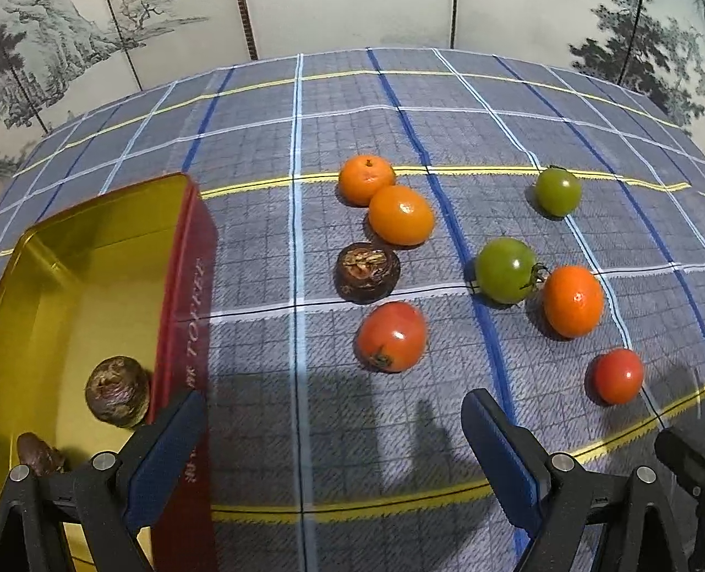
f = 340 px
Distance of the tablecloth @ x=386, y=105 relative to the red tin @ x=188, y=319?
They're about 285 millimeters apart.
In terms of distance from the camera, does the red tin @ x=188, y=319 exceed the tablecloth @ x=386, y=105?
no
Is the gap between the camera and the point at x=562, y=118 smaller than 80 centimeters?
yes
